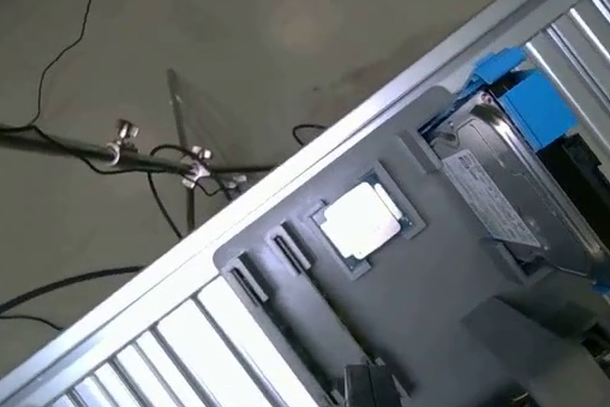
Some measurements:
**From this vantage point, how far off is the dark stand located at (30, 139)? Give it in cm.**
36.2 centimeters

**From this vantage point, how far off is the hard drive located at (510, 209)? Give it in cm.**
23.9 centimeters

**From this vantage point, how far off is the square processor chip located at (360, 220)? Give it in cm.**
32.1 centimeters

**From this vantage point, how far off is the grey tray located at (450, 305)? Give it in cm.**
33.2 centimeters

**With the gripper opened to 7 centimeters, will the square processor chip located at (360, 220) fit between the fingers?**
yes

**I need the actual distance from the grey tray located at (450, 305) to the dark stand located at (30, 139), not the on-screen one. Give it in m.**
0.340 meters

